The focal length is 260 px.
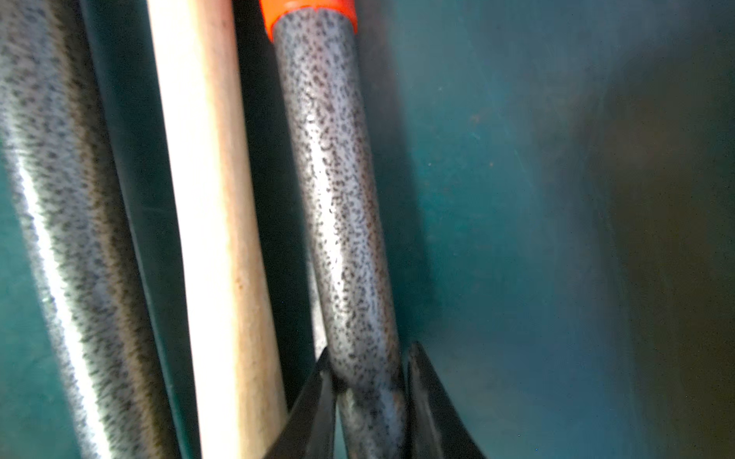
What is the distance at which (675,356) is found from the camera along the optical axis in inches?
3.89

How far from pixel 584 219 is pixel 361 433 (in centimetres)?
9.5

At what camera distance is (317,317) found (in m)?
0.095

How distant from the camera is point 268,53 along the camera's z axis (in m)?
0.082

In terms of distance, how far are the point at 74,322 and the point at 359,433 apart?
81 millimetres

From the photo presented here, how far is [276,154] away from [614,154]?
113 mm

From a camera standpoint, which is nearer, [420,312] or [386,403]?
[386,403]

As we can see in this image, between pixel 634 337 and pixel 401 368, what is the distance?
0.090m

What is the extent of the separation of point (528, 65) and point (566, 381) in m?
0.107

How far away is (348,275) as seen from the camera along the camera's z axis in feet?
0.233

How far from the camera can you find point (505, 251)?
0.307 feet

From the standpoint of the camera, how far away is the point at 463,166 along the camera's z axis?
0.089m

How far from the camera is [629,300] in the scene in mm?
96

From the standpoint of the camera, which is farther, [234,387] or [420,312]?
[420,312]

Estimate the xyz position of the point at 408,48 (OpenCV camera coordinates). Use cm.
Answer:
(1.3, -5.5, 8.3)

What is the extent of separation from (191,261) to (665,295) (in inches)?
6.25

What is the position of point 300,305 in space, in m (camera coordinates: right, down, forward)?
(-0.024, 0.025, 0.094)

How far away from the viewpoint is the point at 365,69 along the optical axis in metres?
0.084

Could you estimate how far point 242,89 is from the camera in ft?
0.275

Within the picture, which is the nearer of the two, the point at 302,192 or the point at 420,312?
the point at 302,192

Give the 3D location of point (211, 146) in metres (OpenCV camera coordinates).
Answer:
(-0.044, -0.022, 0.073)
